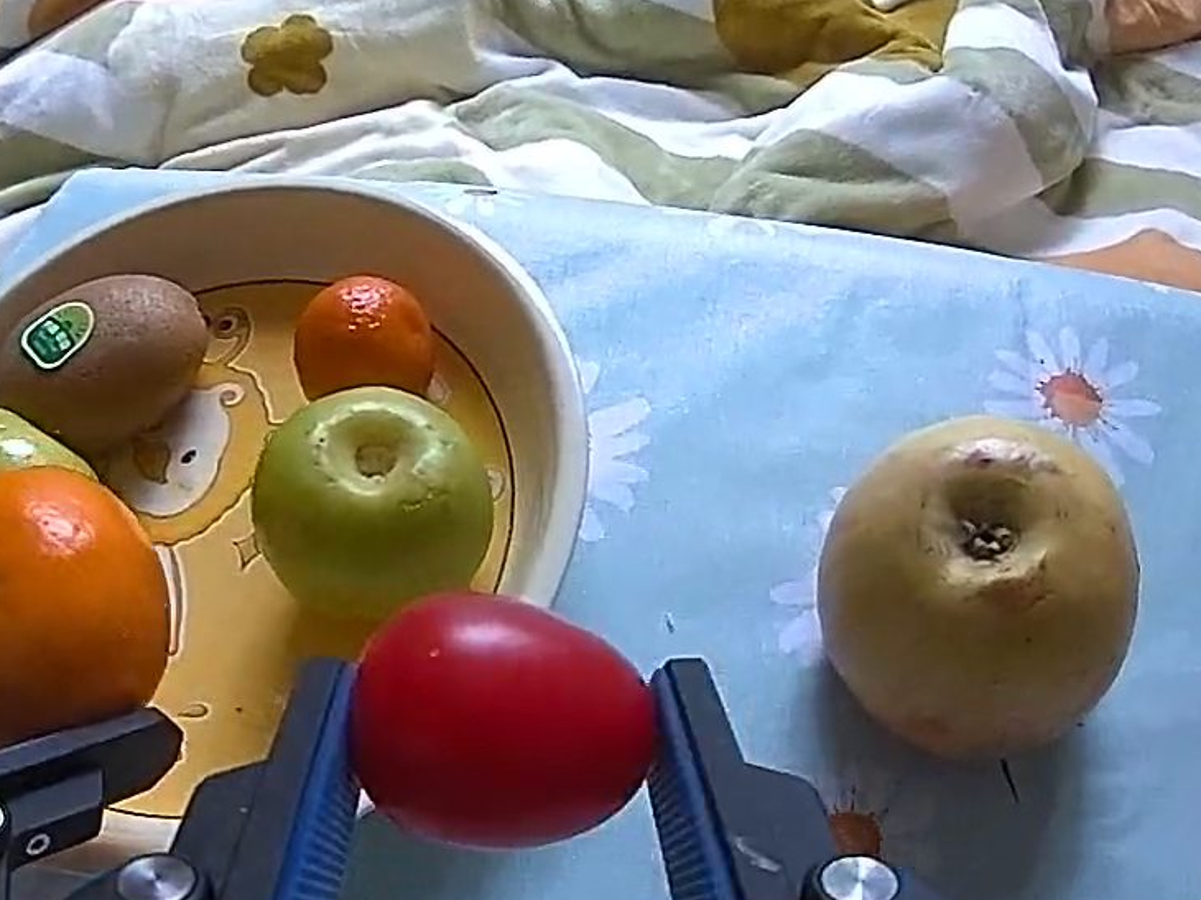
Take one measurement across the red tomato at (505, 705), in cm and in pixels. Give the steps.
True span ≈ 2.8 cm
Endpoints: (485, 846), (520, 602)
Apparent span = √((520 − 485)² + (846 − 602)²) = 246 px
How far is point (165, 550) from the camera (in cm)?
25.3
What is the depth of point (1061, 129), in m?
0.52
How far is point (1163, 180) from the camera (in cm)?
54.0
